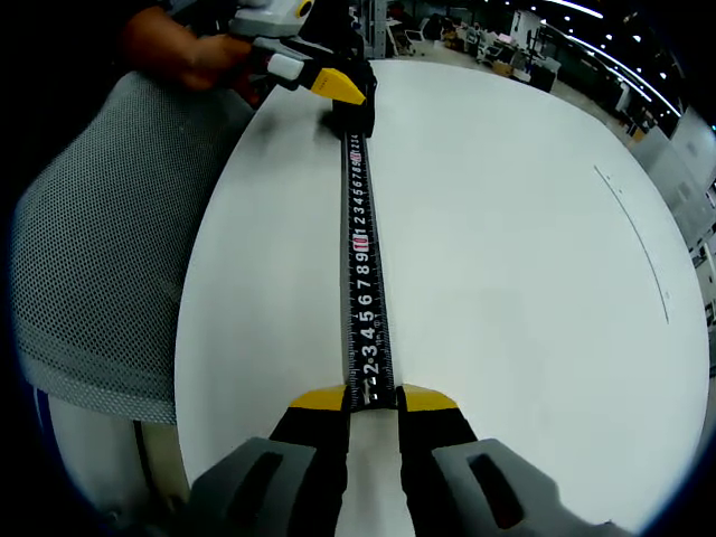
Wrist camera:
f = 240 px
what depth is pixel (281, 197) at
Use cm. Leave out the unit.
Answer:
19.6
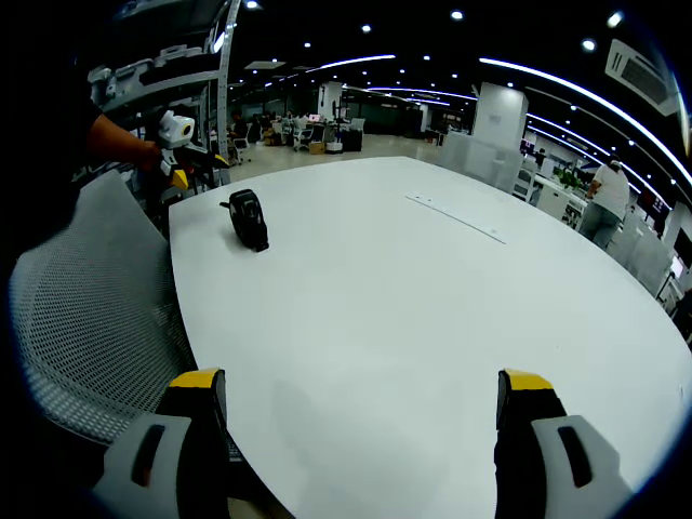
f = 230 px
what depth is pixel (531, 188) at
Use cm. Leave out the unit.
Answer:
227.7
